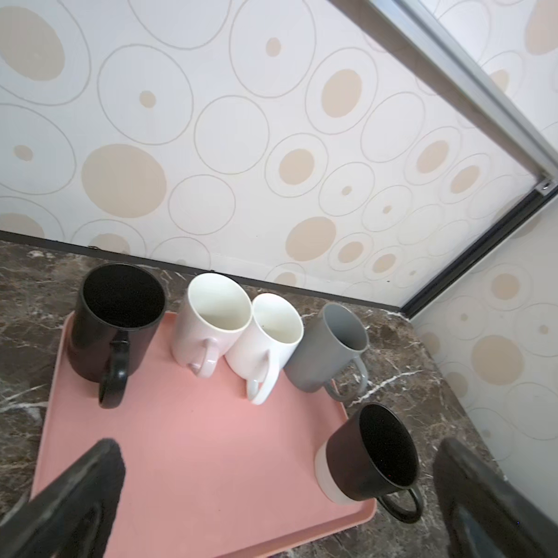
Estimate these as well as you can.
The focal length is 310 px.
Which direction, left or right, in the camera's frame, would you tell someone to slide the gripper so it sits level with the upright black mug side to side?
Left.
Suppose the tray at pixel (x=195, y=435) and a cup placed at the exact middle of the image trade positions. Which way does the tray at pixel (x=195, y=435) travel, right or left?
Right.
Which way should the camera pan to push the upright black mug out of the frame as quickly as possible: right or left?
Right.
